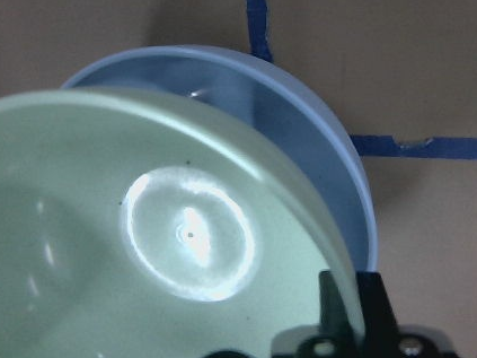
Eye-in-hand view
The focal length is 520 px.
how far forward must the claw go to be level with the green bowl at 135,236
3.6 cm
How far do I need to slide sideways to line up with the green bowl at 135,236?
Left 7.8 cm
